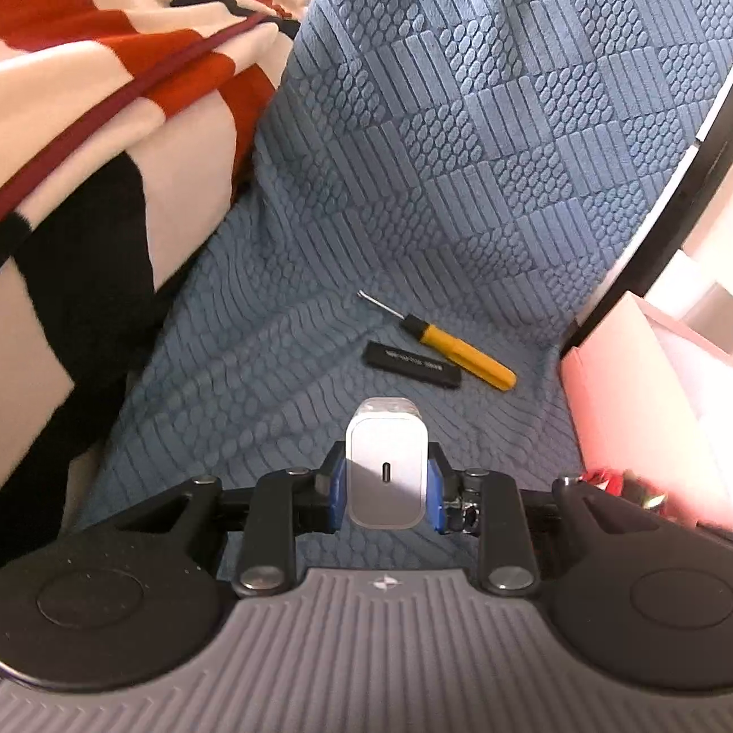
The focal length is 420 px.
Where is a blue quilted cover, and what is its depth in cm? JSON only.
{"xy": [445, 169], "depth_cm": 32.8}
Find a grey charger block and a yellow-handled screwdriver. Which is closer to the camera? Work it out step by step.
Grey charger block: pixel (386, 471), depth ≈ 12.3 cm
Yellow-handled screwdriver: pixel (456, 350), depth ≈ 35.9 cm
Compare the depths: 12.3 < 35.9
Closer to the camera: grey charger block
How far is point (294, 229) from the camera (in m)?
0.341
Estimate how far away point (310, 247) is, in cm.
35.4
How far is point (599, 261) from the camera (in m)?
0.365
